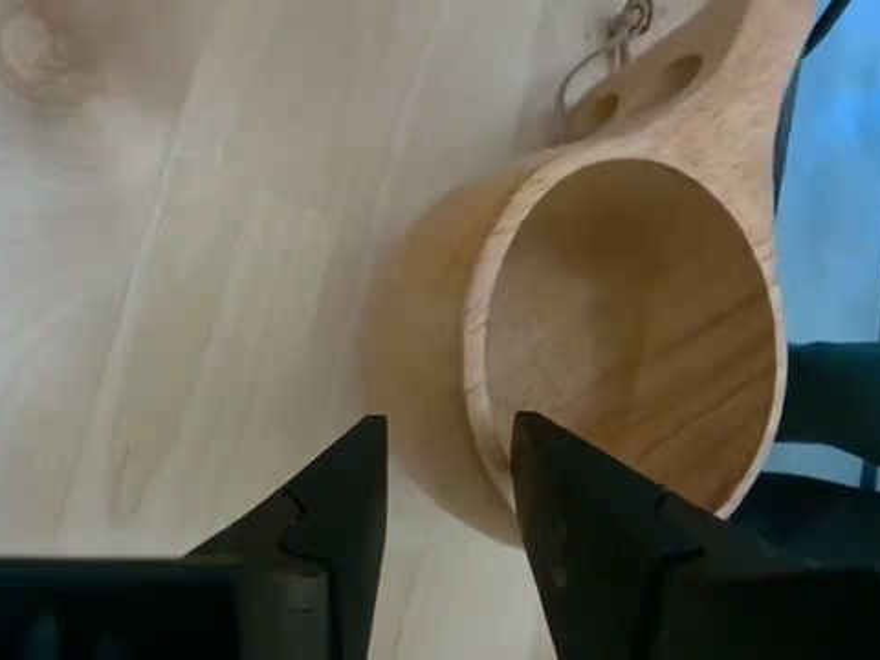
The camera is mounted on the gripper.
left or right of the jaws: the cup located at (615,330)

right

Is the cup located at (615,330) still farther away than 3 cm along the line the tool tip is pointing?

yes

